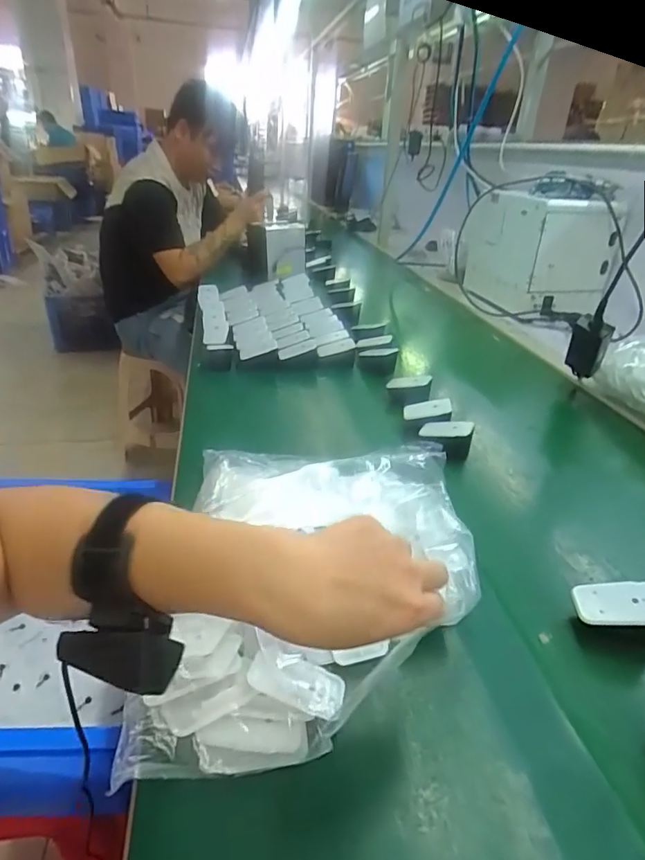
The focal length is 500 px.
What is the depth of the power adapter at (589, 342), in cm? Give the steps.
Edges: (602, 320), (577, 378)
Physical size ≈ 10.0 cm
Apparent size = √((602 − 577)² + (378 − 320)²) = 63 px
Distance = focal length × physical size ÷ apparent size = 500 × 10.0 ÷ 63 = 79.4 cm
